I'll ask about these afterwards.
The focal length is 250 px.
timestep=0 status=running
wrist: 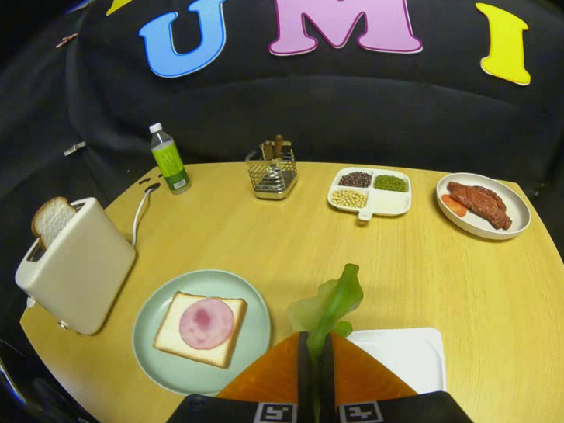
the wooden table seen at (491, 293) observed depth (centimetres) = 25
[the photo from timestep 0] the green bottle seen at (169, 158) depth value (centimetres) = 59
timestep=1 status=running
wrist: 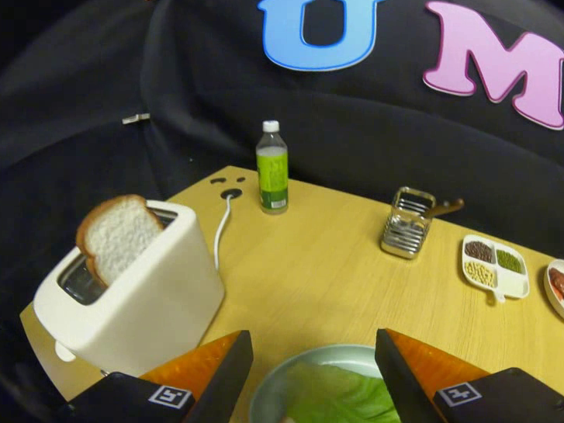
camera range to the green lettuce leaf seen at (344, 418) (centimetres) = 16
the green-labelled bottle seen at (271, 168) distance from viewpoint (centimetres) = 49
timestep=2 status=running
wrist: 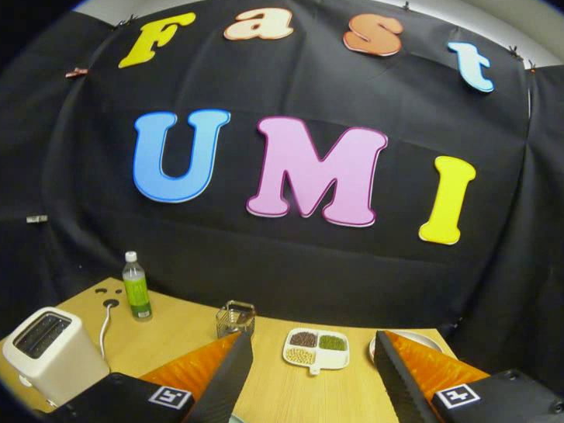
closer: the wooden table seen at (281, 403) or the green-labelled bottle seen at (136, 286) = wooden table
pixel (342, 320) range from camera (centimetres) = 73
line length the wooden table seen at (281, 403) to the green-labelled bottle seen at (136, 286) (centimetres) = 47
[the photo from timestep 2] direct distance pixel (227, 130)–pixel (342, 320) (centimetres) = 76
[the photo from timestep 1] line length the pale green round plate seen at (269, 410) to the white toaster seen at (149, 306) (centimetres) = 17
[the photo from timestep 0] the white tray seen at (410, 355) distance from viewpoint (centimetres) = 21
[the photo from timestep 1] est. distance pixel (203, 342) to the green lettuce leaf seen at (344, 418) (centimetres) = 20
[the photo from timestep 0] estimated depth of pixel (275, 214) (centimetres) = 49
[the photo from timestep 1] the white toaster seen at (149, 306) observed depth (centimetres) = 19
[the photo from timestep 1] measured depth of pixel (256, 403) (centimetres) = 18
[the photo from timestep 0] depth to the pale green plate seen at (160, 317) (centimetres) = 31
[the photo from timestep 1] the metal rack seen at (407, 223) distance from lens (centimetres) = 39
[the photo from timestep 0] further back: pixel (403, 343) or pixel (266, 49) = pixel (266, 49)
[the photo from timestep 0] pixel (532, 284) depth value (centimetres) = 23
